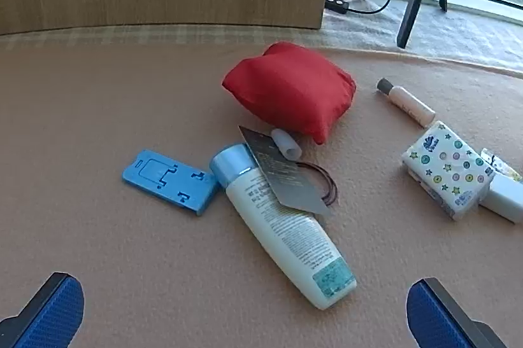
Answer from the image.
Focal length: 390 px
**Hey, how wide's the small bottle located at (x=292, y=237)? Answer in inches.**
About 1.4 inches, judging by the image.

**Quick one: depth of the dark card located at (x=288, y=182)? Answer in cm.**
Close to 29.7 centimeters.

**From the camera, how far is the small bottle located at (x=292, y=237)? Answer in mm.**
I'd estimate 262 millimeters.

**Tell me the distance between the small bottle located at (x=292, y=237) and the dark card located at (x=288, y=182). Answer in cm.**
Somewhere around 5.0 centimeters.

